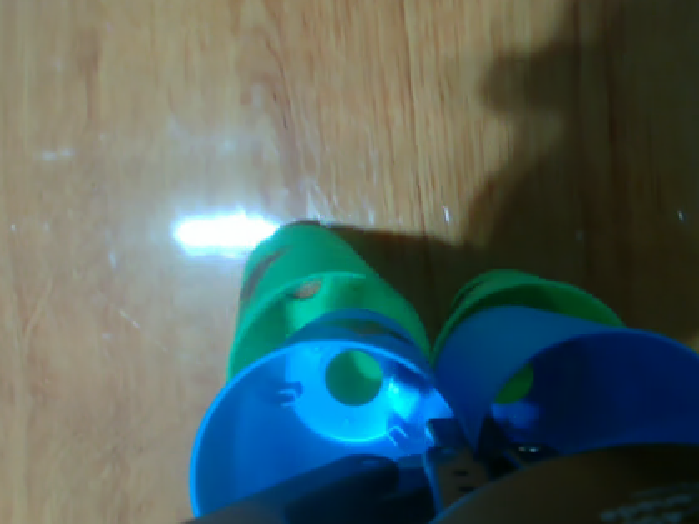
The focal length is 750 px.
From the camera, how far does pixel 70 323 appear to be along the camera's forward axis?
370 millimetres

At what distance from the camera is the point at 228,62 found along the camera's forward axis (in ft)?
1.166

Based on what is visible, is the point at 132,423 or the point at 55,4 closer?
the point at 55,4

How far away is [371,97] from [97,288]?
163mm

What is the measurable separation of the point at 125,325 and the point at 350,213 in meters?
0.124

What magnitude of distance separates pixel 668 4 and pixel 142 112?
252mm

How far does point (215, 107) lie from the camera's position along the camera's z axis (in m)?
0.358

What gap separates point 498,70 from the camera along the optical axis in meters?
0.357

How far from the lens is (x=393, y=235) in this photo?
14.42 inches

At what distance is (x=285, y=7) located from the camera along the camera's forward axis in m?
0.353

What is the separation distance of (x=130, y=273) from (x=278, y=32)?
0.136m

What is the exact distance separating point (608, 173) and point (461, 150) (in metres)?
0.071

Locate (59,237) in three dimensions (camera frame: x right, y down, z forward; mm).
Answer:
(-141, -12, 365)

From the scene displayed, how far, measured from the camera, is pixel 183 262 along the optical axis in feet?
1.203

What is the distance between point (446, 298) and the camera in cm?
37.0

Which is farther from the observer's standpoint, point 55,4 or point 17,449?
point 17,449

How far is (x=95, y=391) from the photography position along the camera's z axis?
1.228 feet

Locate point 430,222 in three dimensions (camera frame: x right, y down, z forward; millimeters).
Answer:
(39, -19, 366)

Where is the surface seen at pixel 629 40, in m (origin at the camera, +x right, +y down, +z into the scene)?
(0.131, -0.104, 0.356)

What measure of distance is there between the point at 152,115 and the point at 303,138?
73 mm
